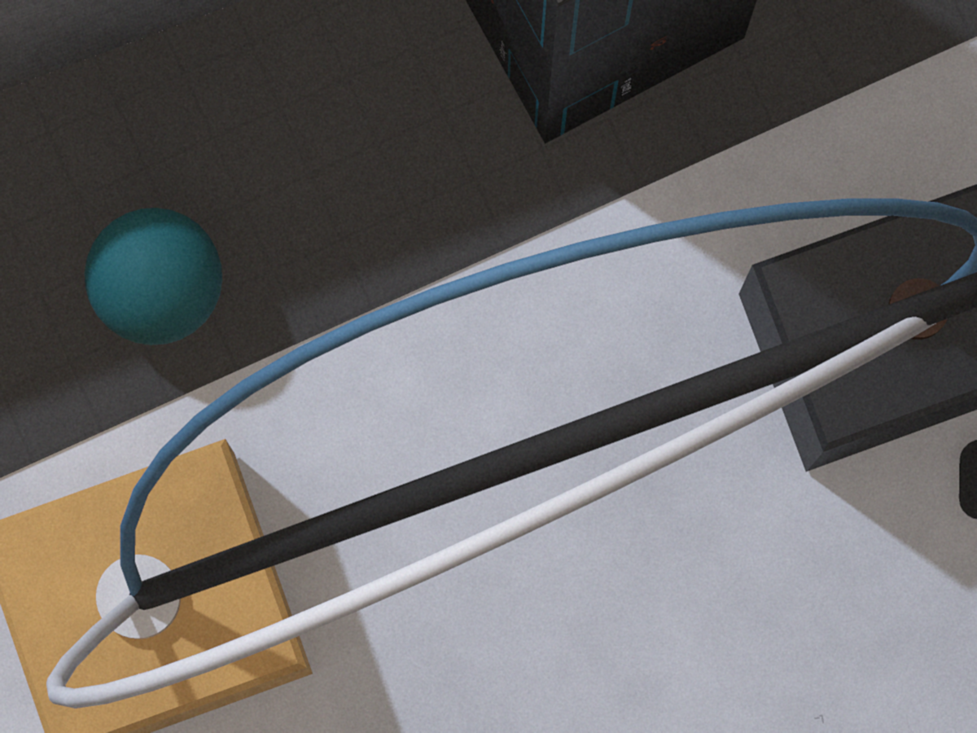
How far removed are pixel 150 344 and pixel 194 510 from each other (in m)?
0.06

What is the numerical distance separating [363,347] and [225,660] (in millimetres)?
277

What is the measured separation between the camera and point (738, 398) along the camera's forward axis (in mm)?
1079

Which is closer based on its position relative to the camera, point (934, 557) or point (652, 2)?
point (652, 2)

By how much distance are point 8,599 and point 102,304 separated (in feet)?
0.31

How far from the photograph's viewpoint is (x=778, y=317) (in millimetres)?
1023

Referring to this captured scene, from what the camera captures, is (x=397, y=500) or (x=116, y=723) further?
(x=116, y=723)

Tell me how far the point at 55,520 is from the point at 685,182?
22.8 centimetres

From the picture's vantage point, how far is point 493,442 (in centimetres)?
107.7

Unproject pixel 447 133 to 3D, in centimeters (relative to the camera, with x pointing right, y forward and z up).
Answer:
(-1.3, 109.0, 7.4)

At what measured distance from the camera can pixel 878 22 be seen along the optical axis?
1.09 meters

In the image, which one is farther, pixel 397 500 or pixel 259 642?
pixel 397 500

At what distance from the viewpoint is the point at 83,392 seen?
1078 mm

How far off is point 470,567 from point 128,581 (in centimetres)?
12.1

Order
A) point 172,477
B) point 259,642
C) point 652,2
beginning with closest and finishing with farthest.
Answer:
point 259,642 < point 652,2 < point 172,477

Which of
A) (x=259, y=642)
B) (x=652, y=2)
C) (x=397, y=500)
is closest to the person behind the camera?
(x=259, y=642)

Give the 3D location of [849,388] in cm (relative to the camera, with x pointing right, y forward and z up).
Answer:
(10.8, 102.0, -0.7)

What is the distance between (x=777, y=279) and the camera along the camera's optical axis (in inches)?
40.33

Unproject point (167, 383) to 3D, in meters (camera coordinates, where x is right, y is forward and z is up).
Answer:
(-0.102, 1.078, -0.005)

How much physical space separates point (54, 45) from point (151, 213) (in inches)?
2.48

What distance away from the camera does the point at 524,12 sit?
977mm

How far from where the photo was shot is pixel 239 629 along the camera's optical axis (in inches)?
40.40

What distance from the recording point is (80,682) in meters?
1.02
